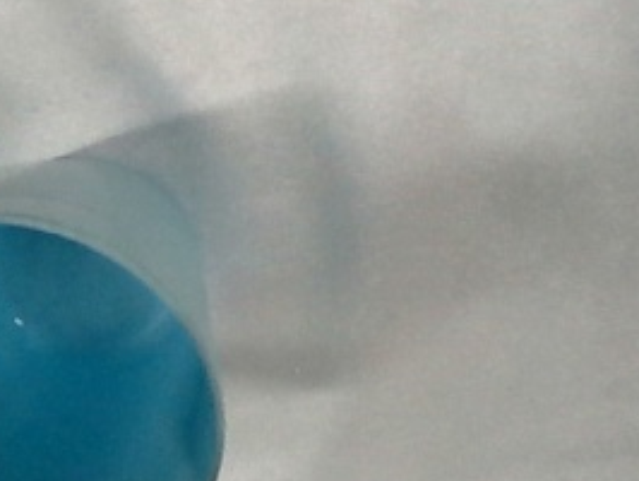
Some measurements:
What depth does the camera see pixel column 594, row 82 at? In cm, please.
It's roughly 22.1 centimeters from the lens.
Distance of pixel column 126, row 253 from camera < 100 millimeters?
Nope.
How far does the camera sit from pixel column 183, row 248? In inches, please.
8.6 inches or so.
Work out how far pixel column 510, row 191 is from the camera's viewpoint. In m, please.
I'd say 0.229 meters.
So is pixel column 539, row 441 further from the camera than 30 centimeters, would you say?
Nope.
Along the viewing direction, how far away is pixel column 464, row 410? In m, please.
It's 0.246 meters away.
